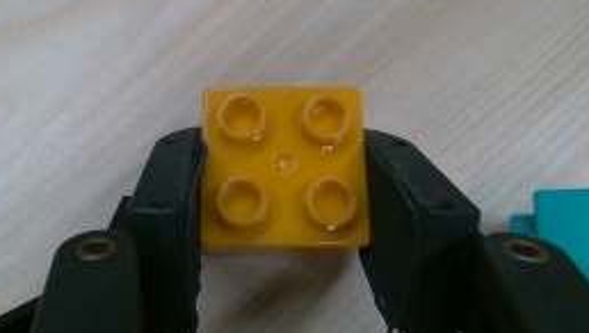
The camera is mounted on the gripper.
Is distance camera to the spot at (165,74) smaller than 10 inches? Yes
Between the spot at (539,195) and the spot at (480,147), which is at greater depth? spot at (480,147)
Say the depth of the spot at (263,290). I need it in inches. 4.4
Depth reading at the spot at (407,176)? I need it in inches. 3.2
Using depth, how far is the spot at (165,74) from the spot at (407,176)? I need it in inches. 2.8
